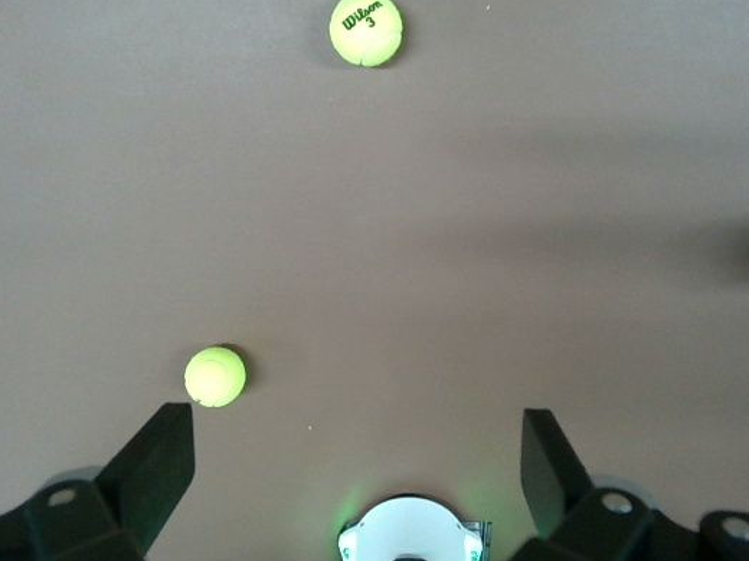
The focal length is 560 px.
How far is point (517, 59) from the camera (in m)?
0.571
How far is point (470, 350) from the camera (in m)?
0.663
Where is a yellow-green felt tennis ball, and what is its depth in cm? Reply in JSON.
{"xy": [365, 29], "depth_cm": 51.0}
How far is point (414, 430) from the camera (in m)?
0.696
